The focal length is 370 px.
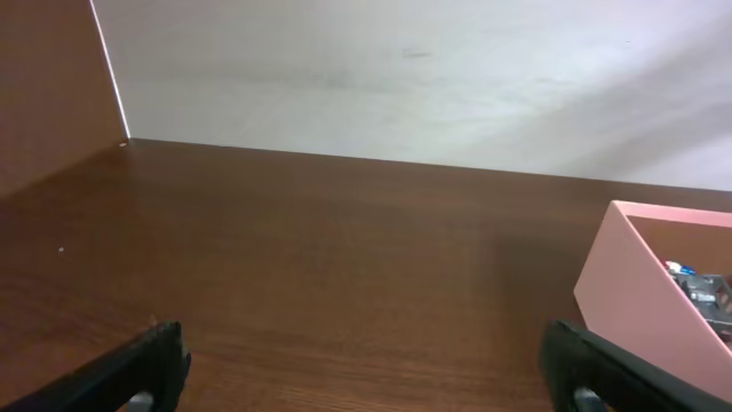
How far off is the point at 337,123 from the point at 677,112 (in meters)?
0.497

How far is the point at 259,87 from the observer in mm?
604

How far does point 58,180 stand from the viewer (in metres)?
0.533

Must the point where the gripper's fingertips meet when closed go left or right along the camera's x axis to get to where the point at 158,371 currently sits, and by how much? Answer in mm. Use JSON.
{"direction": "left", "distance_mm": 46}

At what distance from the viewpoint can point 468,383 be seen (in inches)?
10.67

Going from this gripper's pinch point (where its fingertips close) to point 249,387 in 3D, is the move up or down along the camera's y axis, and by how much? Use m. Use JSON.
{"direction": "down", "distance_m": 0.095}

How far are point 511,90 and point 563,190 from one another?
167mm

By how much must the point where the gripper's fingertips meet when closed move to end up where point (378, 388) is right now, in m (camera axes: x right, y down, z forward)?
(0.008, 0.097, 0.171)

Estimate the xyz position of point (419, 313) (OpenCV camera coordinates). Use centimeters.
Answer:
(4.6, 9.4, 33.0)

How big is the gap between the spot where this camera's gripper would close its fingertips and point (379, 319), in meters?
0.236

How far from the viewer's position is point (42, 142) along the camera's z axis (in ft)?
1.766

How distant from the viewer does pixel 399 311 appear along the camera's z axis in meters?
0.331

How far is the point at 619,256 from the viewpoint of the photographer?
0.287 m

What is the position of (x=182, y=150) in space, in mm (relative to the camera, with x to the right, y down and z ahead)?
(-322, -98, 642)

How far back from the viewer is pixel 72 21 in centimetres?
56.4

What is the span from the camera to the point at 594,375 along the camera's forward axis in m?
0.074

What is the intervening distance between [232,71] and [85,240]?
1.094 feet

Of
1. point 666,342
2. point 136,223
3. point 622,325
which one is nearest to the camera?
point 666,342

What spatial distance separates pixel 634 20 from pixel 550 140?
0.589 ft

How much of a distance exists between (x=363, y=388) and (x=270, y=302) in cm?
11.9

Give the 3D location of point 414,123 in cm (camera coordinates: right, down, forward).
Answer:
(7.4, -13.3, 58.9)

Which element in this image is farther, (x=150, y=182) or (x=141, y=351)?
(x=150, y=182)

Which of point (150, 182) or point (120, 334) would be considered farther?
point (150, 182)

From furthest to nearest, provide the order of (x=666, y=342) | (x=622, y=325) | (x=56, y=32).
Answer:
(x=56, y=32) > (x=622, y=325) > (x=666, y=342)

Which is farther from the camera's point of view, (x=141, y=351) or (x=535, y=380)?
(x=535, y=380)

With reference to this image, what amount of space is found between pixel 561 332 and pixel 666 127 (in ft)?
2.000

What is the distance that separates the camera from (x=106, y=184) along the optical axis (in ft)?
1.718
